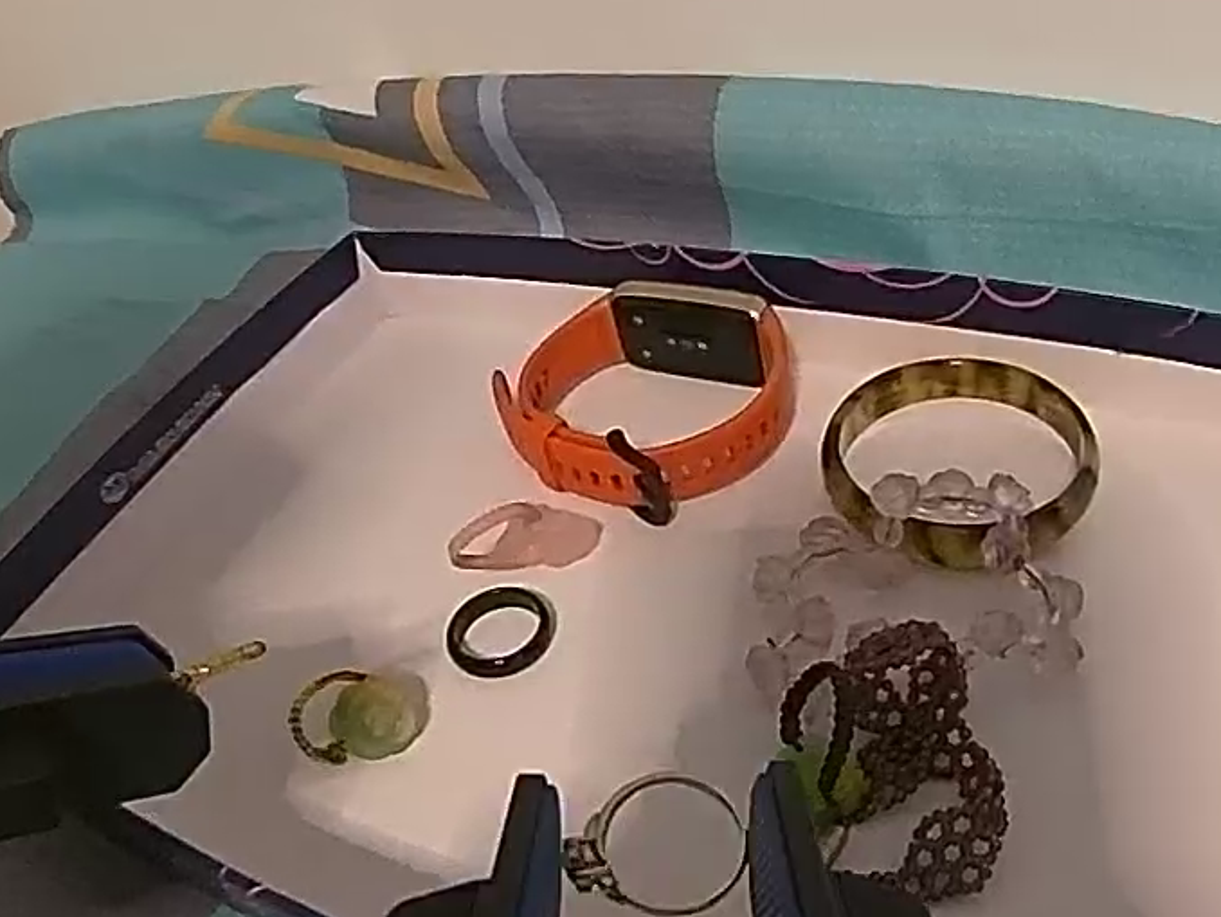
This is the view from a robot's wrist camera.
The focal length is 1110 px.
the orange smartwatch @ column 676, row 334 - width	6.8cm
the orange smartwatch @ column 676, row 334 camera range	27.3cm
